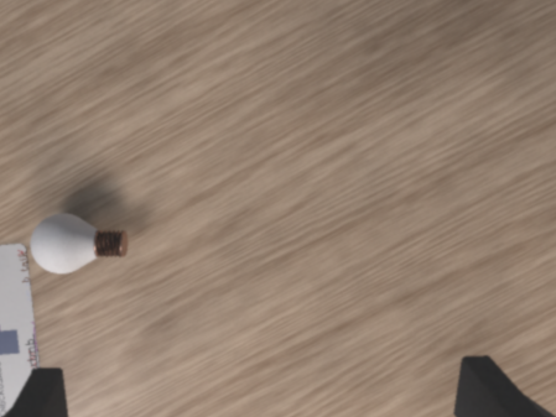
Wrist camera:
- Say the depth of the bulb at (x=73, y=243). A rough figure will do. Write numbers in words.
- Eight inches.
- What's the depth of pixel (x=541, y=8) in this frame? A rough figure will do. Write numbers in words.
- Nine inches.
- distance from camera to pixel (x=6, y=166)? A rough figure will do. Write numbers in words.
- Nine inches.
